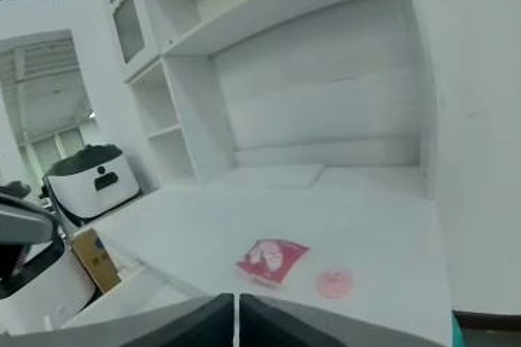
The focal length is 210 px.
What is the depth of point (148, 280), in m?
0.502
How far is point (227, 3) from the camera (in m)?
0.658
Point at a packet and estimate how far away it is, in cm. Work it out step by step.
Location: (271, 260)
Edges: (255, 243), (290, 271)
Apparent span = √((290 - 255)² + (271 - 243)²) = 45 px
Real span ≈ 7.0 cm
Depth = focal length · real span / apparent span = 210 · 7.0 / 45 = 32.7 cm
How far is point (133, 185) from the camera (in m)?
1.461
